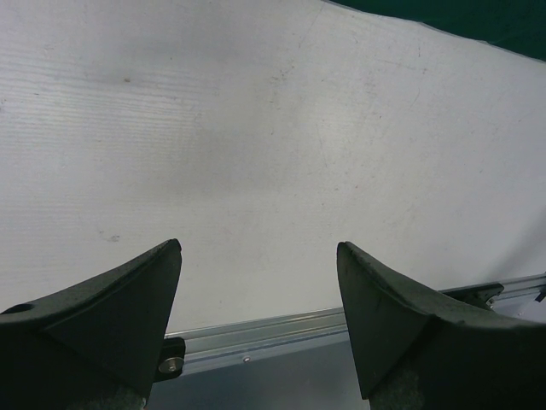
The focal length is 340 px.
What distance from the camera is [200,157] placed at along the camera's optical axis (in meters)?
0.26

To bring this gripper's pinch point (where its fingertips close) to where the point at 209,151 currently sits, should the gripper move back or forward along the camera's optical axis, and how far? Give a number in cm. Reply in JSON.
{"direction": "forward", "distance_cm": 11.3}

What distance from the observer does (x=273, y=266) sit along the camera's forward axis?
1.209 ft

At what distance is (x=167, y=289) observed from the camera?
13.0 centimetres

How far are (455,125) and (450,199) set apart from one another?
109 mm

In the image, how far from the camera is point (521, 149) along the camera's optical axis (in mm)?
412

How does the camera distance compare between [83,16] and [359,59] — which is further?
[359,59]

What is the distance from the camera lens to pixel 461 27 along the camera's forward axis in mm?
257

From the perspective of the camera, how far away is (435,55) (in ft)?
0.94

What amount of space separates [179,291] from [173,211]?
3.92 inches

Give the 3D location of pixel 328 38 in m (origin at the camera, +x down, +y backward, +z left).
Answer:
(-0.125, -0.245, -0.042)

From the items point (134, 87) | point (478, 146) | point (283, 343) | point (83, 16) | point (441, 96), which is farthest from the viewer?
point (283, 343)

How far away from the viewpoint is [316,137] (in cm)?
29.1

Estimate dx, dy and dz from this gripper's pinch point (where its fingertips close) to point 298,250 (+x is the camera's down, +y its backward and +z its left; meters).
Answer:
(0.028, -0.218, -0.034)

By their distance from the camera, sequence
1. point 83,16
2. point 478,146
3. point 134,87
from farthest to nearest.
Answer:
1. point 478,146
2. point 134,87
3. point 83,16

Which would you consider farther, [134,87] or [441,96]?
[441,96]

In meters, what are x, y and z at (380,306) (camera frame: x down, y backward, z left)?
(0.026, -0.091, -0.030)

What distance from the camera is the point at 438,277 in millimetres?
528

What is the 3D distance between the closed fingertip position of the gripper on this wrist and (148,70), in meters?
0.14

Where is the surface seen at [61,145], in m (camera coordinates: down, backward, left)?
(-0.042, -0.221, 0.140)

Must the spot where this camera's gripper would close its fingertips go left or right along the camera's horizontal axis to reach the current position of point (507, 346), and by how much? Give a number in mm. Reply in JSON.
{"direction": "right", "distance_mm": 37}

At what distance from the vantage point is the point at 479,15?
0.25m

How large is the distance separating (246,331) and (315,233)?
0.16 m

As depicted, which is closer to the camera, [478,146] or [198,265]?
[198,265]

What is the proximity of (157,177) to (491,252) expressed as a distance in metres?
0.54

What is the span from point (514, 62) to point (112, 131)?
1.215 feet

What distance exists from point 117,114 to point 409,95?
243 mm
